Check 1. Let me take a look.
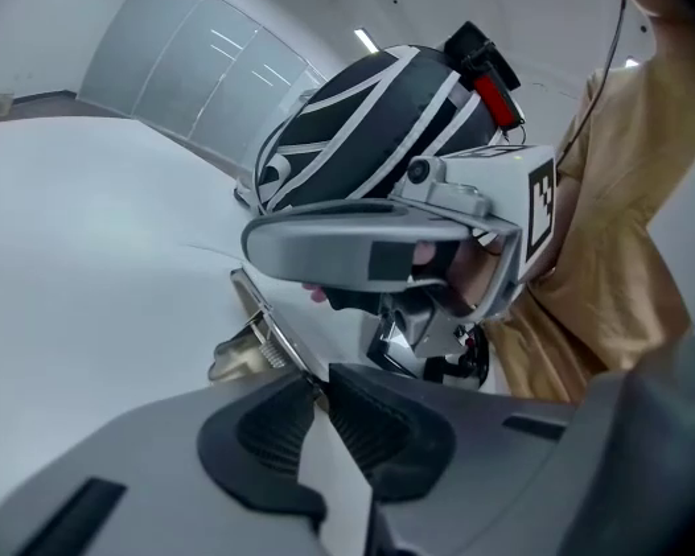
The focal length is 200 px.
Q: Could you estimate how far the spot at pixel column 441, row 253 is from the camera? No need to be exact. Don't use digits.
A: Four inches.
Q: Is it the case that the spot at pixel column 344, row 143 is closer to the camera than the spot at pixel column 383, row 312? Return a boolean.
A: False
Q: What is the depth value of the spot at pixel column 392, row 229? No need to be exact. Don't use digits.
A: Three inches.
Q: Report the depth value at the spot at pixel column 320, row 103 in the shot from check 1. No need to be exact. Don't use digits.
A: Eight inches.
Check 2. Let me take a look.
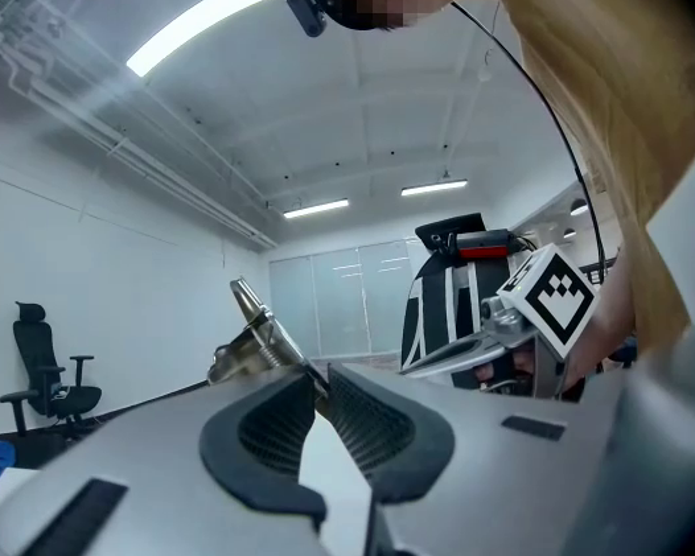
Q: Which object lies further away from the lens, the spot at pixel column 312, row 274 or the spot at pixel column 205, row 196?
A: The spot at pixel column 312, row 274.
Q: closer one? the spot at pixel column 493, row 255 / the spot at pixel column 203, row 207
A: The spot at pixel column 493, row 255.
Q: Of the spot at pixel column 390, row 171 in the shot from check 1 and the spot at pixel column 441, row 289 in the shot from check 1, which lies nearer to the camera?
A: The spot at pixel column 441, row 289 in the shot from check 1.
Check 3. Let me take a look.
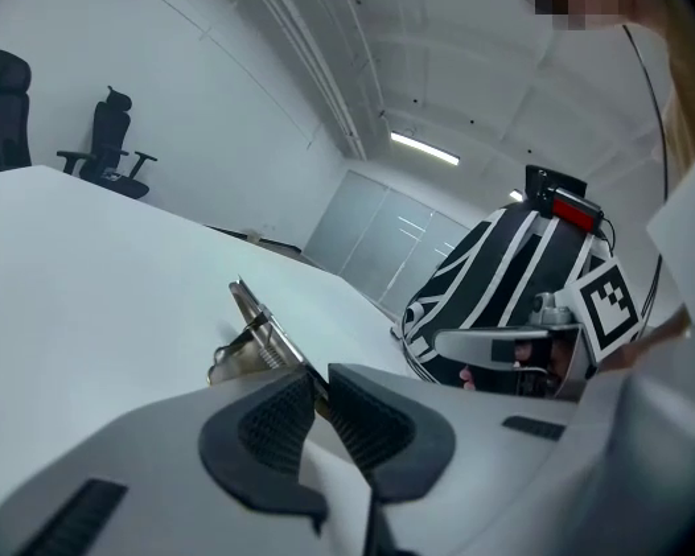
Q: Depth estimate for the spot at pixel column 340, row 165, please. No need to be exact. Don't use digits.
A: One hundred seventy-three inches.
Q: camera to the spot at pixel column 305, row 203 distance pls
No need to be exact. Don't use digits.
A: One hundred sixty-two inches.
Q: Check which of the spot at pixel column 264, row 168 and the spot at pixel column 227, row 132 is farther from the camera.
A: The spot at pixel column 264, row 168.
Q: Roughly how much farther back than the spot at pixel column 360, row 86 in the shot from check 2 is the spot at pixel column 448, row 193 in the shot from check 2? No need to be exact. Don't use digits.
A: Ninety-four inches.
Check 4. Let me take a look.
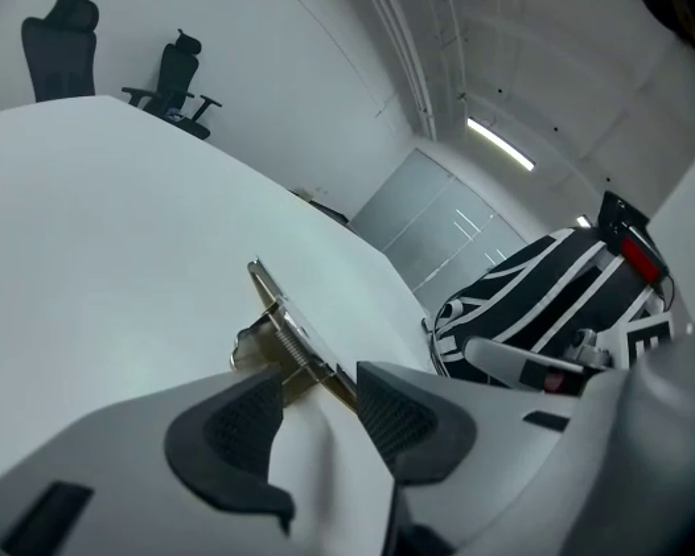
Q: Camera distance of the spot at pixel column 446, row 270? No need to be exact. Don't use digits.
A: One hundred fifty-three inches.
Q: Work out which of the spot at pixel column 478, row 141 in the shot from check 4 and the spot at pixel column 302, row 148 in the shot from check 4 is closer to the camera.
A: The spot at pixel column 302, row 148 in the shot from check 4.
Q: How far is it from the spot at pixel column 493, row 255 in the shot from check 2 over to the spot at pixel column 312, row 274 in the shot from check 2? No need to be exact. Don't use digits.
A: One hundred seventy-four inches.
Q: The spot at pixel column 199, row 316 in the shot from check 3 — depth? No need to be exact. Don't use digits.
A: Seven inches.
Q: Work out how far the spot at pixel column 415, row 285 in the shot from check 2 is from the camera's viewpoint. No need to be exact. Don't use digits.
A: Sixteen inches.
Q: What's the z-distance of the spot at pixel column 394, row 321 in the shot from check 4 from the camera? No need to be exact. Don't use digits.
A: Fourteen inches.
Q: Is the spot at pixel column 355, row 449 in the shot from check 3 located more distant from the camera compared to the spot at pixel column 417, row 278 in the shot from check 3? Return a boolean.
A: False
